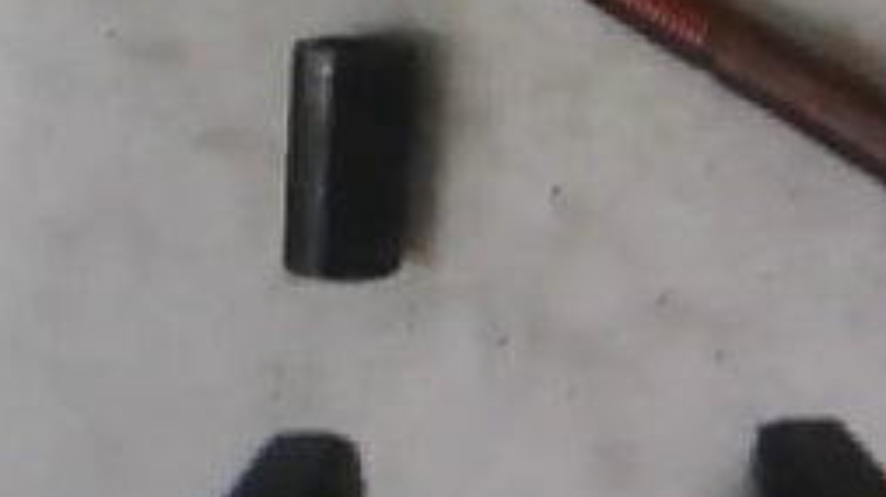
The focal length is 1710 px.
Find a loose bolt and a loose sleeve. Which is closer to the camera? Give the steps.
Loose bolt: pixel (807, 92), depth ≈ 21.4 cm
Loose sleeve: pixel (344, 159), depth ≈ 24.9 cm
Depths: 21.4 < 24.9
Answer: loose bolt
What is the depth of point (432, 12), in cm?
25.6
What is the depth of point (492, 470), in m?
0.26
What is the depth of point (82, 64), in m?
0.29
